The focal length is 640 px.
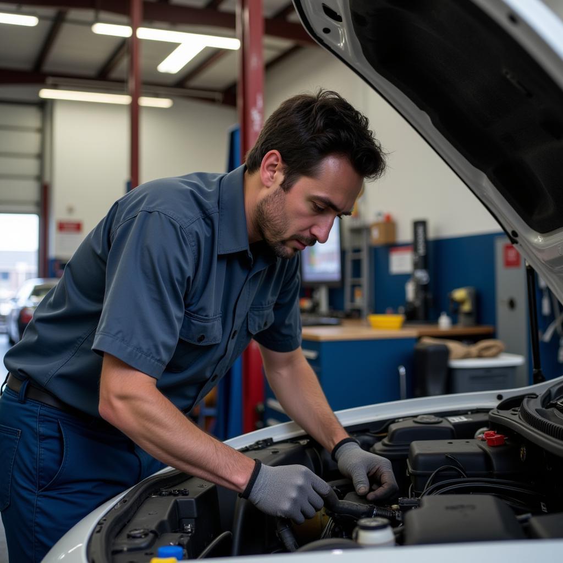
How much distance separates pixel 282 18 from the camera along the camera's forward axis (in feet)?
26.4

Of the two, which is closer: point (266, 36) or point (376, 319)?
point (376, 319)

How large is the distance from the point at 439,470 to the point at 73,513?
769 millimetres

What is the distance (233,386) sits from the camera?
12.3 ft

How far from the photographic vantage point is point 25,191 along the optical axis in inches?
472

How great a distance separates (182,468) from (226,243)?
486mm

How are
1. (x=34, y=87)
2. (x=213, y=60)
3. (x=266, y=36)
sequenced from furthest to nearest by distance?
(x=34, y=87), (x=213, y=60), (x=266, y=36)

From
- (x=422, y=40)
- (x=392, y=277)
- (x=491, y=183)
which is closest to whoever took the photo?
(x=422, y=40)

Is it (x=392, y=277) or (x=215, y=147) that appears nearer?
(x=392, y=277)

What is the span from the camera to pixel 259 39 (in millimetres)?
3742

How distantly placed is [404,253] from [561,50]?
17.5 feet

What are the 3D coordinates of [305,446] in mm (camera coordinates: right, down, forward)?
(59, 399, 1562)

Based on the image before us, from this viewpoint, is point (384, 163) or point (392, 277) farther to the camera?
point (392, 277)

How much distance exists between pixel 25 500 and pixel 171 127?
1084cm

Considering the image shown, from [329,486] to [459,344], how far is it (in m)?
2.65

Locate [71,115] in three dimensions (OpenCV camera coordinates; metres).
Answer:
(-3.75, -2.95, 11.48)

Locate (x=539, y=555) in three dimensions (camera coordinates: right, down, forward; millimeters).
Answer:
(290, 308, 724)

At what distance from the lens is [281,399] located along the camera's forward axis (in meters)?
1.71

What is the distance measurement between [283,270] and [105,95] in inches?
395

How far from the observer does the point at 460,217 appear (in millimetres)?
5285

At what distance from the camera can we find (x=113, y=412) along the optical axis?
1.15 metres

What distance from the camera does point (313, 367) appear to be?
140 inches

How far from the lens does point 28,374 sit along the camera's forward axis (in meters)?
1.44
